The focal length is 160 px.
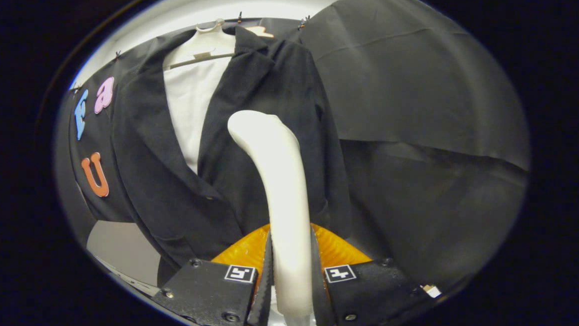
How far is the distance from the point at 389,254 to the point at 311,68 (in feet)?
2.637

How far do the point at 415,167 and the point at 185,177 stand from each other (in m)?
0.495

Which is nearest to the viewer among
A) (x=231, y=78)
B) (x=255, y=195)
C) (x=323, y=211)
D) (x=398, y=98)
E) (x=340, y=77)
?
(x=231, y=78)

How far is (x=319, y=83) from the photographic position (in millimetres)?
258

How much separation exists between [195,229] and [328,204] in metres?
0.233

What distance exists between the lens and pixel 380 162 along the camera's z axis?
17.41 inches

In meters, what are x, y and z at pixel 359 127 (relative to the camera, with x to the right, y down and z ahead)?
(0.219, -0.128, 0.463)

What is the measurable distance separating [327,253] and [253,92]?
0.740 feet

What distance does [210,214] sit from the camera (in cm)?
20.5

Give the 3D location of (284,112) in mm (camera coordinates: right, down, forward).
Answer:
(-8, -84, 224)

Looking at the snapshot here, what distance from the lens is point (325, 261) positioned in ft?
0.258

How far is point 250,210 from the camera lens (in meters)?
0.229

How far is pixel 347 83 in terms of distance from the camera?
449 mm

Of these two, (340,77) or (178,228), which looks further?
(340,77)

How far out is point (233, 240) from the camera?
0.222 meters

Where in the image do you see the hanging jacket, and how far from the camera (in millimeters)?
(282,89), 218 millimeters

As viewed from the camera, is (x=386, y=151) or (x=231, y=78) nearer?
(x=231, y=78)

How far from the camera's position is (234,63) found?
17.4cm
